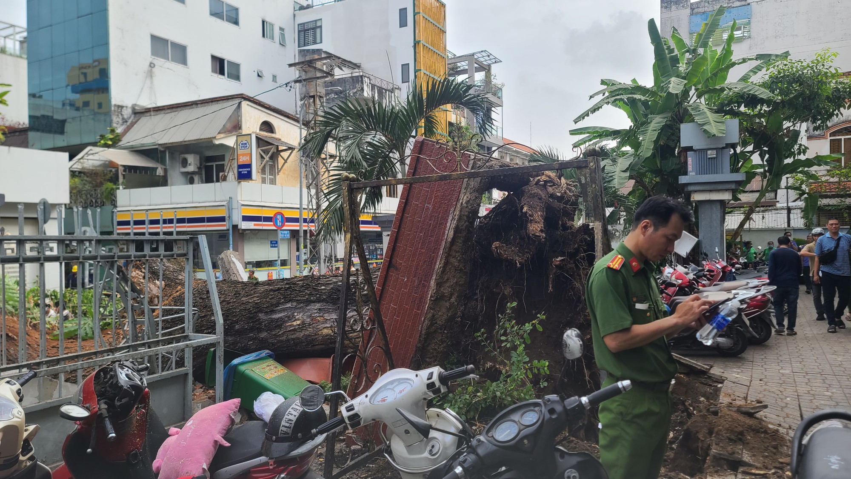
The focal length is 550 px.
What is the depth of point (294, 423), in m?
2.654
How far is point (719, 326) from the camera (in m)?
2.270
